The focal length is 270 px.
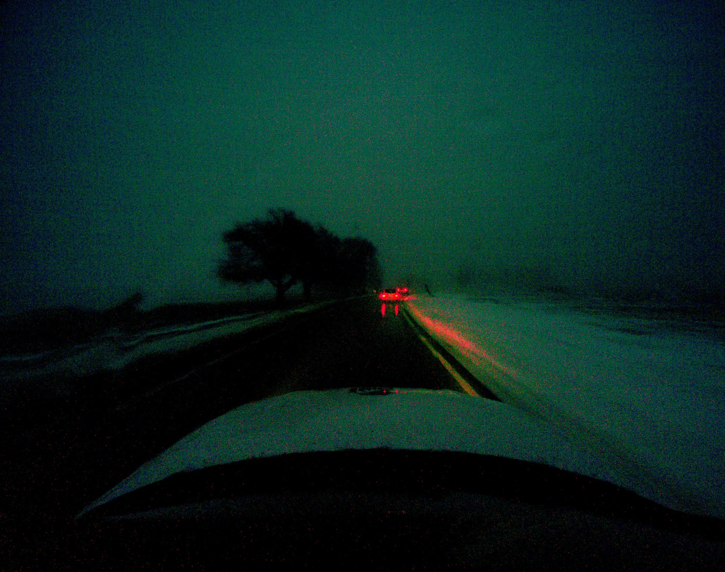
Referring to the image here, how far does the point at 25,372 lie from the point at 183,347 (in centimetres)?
262

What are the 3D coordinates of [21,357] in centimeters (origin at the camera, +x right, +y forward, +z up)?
(-893, 700, -188)

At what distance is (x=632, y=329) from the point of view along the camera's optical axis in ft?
30.1

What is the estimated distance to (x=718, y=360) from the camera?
18.6 feet

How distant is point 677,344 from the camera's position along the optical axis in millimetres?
7081

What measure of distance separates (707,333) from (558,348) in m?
6.20

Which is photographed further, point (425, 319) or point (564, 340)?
point (425, 319)

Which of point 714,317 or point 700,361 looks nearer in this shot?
point 700,361

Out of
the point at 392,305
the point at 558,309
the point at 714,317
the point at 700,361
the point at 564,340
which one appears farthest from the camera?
the point at 392,305

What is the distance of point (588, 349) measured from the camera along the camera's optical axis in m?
6.61

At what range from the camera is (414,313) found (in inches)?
608

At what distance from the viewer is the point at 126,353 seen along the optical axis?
20.5 feet

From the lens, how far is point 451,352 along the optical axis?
635 cm

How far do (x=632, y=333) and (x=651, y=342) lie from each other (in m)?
1.49

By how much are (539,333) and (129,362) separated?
1062cm

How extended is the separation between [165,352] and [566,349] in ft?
31.6

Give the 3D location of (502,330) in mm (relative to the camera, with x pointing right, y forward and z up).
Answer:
(4556, 9189, -1533)

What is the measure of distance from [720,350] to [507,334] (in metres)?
4.42

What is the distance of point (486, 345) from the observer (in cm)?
658

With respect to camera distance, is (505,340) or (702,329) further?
(702,329)

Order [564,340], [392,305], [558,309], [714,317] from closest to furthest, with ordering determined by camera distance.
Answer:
1. [564,340]
2. [714,317]
3. [558,309]
4. [392,305]

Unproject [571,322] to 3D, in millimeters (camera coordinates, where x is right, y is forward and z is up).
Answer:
(8664, 11513, -1588)

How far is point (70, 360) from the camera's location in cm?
605
